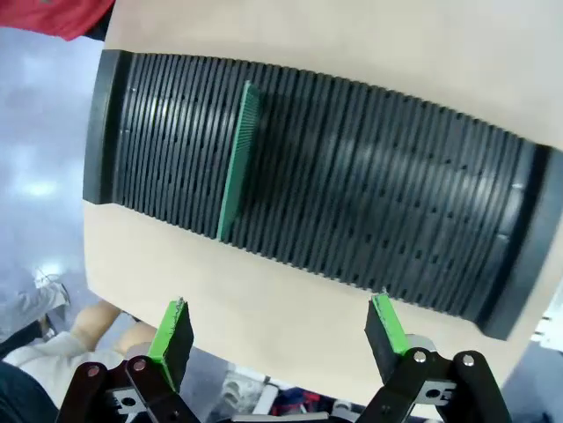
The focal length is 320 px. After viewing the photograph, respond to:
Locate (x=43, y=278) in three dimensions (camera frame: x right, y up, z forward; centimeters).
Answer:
(-170.1, -44.1, 180.4)

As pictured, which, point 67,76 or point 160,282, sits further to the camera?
point 67,76

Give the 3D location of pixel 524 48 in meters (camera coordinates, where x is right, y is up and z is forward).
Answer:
(0.238, 0.163, 0.213)

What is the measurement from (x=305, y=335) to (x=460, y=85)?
0.981 feet

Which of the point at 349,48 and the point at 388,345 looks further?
the point at 349,48

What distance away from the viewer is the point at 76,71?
4.467 feet

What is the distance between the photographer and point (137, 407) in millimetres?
85

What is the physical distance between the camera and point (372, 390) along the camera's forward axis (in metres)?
0.328

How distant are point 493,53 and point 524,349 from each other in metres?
0.321

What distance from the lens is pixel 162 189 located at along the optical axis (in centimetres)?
32.5

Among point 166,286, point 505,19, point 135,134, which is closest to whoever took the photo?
point 505,19

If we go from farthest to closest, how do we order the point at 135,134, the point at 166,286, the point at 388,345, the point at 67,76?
the point at 67,76, the point at 166,286, the point at 135,134, the point at 388,345

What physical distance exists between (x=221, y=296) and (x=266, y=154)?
172 millimetres

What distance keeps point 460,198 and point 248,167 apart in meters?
0.192

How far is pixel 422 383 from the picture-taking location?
0.267ft

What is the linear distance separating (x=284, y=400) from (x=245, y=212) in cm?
134.2

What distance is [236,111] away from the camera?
283 mm

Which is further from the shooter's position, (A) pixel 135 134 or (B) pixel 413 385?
(A) pixel 135 134

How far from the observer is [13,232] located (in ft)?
6.059

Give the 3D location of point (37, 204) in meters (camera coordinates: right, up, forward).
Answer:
(-1.606, 0.075, 1.666)

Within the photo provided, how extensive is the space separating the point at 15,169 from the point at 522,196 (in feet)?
8.483

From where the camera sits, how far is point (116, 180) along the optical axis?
33.2 cm

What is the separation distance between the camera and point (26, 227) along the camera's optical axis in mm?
1762
